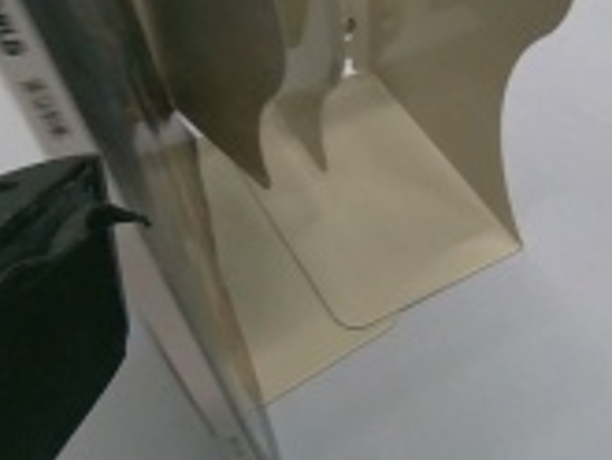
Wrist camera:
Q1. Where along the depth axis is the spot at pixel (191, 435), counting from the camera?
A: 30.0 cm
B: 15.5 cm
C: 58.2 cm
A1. A

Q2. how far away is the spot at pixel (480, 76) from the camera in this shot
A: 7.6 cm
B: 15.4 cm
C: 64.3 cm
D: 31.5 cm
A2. D

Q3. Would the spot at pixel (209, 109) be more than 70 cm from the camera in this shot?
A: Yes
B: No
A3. B

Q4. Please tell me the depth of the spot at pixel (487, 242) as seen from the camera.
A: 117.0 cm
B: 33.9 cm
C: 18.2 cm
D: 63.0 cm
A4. B

